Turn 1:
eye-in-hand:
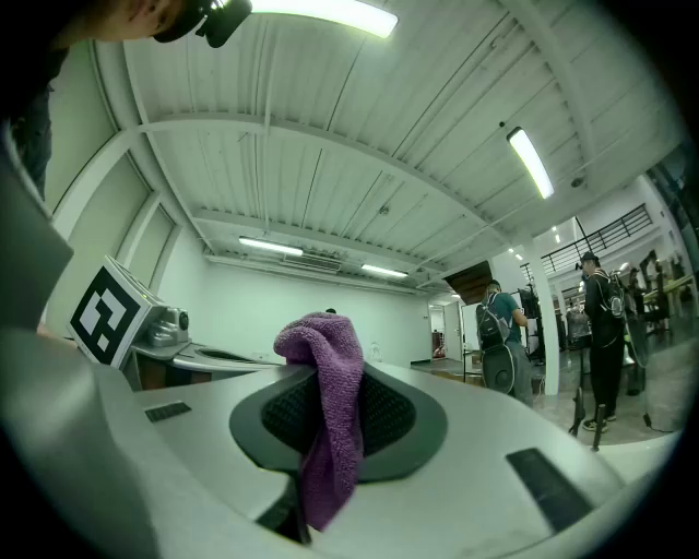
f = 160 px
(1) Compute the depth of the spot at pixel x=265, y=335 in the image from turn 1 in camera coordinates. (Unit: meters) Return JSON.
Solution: {"answer_m": 3.10}
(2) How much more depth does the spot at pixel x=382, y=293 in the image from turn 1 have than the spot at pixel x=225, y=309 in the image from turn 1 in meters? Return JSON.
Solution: {"answer_m": 1.56}
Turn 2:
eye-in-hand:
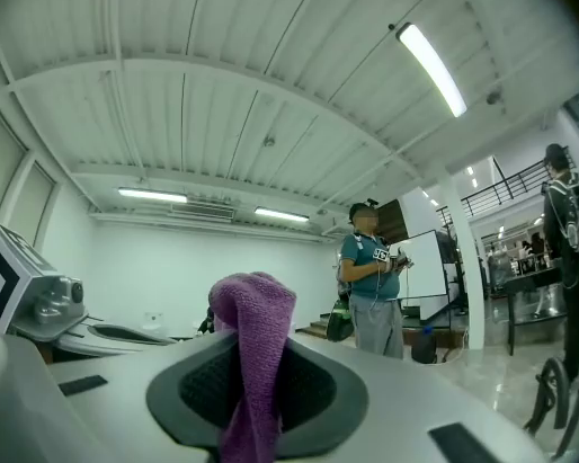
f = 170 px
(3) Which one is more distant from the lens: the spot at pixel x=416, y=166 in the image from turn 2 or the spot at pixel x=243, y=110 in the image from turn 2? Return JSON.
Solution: {"answer": "spot at pixel x=416, y=166 in the image from turn 2"}
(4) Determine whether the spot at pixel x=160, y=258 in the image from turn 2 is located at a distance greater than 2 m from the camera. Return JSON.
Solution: {"answer": true}
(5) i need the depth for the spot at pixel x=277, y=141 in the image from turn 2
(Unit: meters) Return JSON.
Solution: {"answer_m": 1.95}
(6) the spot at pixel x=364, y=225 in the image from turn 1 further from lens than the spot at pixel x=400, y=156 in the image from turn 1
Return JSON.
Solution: {"answer": true}
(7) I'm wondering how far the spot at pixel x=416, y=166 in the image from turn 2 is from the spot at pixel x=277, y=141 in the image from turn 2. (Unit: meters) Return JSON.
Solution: {"answer_m": 2.26}
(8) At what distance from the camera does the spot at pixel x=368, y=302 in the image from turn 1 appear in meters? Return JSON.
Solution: {"answer_m": 4.23}
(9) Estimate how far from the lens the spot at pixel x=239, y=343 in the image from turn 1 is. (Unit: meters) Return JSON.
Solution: {"answer_m": 2.85}
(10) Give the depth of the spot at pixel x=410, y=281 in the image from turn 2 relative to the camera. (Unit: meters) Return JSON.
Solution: {"answer_m": 2.14}
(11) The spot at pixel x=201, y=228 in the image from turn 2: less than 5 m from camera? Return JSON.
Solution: {"answer": true}
